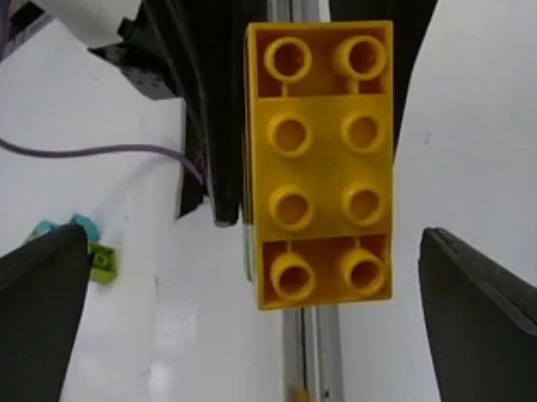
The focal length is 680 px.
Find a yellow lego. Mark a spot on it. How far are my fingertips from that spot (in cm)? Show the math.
Where the fingertips would meet: at (251, 240), depth ≈ 14.9 cm
Yellow lego: at (318, 76), depth ≈ 14.7 cm
Forward = object depth - fingertip depth = 14.7 - 14.9 = -0.2 cm
Right of the fingertips ≈ 1.5 cm
Down from the fingertips ≈ -3.6 cm
Total distance = sqrt(forward^2 + right^2 + down^2) = sqrt((-0.2)^2 + 1.5^2 + (-3.6)^2) = 3.9 cm
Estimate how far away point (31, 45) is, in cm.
100.7
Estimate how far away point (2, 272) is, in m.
0.11
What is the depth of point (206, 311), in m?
0.54
